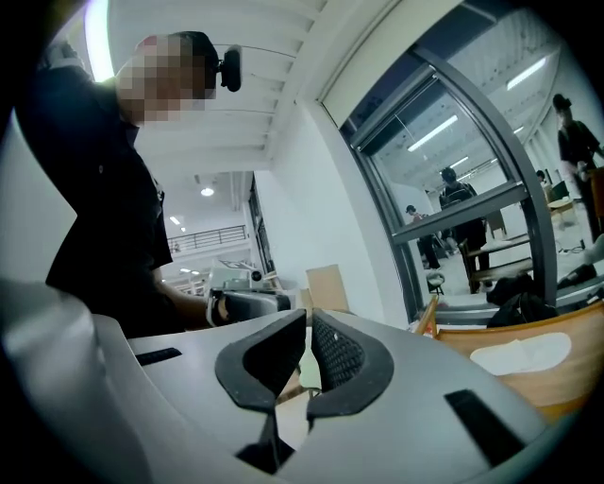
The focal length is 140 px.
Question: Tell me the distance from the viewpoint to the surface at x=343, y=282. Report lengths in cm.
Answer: Roughly 108.1 cm.

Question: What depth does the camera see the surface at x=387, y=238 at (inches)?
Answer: The camera is 36.3 in from the surface at x=387, y=238.

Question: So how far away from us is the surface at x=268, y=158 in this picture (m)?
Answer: Close to 1.929 m.

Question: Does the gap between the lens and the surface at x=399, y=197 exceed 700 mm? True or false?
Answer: true

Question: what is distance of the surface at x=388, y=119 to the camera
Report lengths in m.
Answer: I'd estimate 0.722 m.

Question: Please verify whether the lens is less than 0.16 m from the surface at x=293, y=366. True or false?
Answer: true

